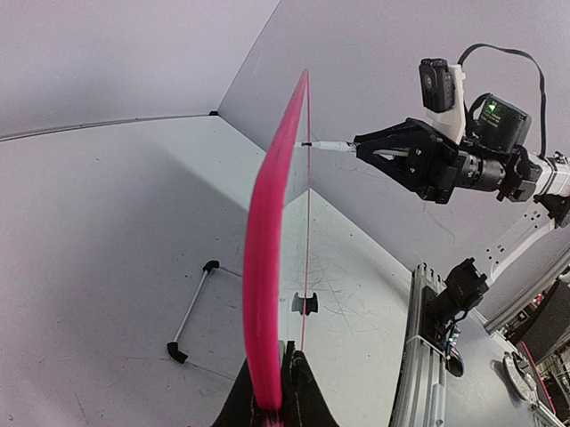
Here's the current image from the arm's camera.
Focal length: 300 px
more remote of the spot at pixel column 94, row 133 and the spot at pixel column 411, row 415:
The spot at pixel column 94, row 133
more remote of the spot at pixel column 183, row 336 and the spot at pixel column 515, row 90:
The spot at pixel column 515, row 90
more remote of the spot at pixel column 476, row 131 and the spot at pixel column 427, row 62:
The spot at pixel column 476, row 131
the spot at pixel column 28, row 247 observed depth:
26cm
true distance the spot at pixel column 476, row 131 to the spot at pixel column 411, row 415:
40cm
